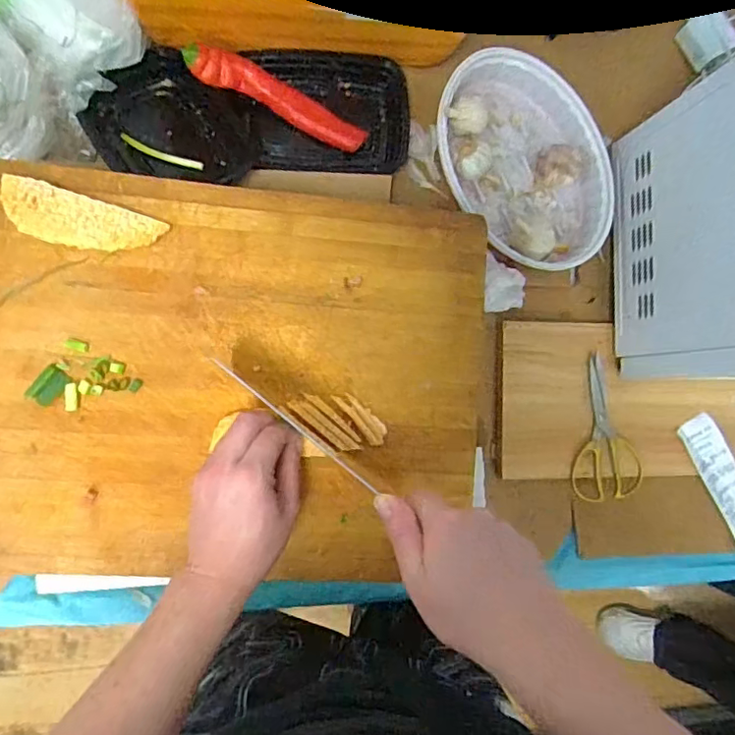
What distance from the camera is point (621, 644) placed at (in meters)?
1.403

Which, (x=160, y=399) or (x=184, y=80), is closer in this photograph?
(x=160, y=399)

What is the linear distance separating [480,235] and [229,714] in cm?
51.6

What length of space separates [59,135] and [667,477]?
817 mm

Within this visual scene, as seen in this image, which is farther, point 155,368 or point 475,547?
point 155,368

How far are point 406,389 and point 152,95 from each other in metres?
0.430

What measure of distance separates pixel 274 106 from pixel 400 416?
38.2 centimetres

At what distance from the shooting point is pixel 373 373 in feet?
1.678

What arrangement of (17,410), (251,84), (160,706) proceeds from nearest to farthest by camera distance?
(160,706), (17,410), (251,84)

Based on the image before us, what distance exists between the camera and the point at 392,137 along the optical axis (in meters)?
0.664

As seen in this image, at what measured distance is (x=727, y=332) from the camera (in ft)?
1.755

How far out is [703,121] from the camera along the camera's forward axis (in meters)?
0.571

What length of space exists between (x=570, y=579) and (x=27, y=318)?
652 millimetres

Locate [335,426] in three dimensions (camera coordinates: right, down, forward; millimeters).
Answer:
(-28, 52, 495)

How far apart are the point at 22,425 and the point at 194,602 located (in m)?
0.216

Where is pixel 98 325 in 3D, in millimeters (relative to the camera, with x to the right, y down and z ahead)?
(-228, -35, 479)

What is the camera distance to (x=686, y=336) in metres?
0.592

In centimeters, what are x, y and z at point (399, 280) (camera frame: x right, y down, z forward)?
(2.9, -7.9, 51.5)

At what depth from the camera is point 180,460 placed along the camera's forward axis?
48.4cm

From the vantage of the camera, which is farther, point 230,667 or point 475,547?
point 230,667

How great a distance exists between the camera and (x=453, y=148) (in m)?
0.656

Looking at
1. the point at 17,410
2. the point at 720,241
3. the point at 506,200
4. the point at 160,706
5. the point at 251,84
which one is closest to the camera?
the point at 160,706

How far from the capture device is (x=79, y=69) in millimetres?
584
